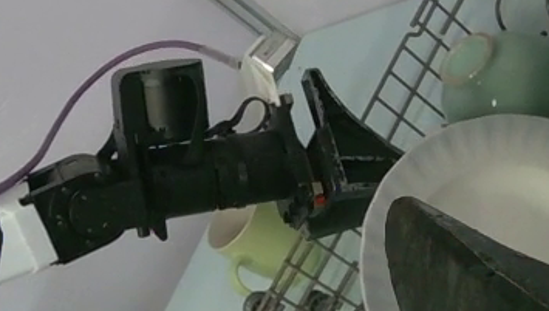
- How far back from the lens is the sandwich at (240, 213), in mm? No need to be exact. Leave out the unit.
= No sandwich in view
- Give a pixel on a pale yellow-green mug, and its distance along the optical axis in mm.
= (259, 242), 671 millimetres
